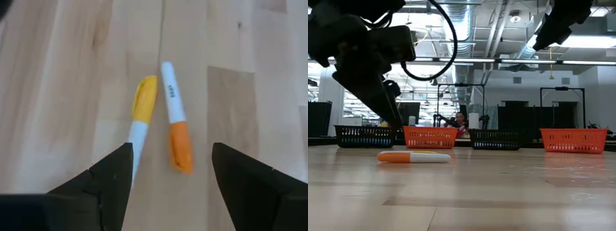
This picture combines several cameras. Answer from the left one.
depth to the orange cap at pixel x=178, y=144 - 15.0 cm.
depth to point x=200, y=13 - 19.4 cm.
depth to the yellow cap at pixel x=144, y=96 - 15.5 cm.
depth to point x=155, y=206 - 14.7 cm.
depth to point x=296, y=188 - 6.1 cm.
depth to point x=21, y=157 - 13.9 cm.
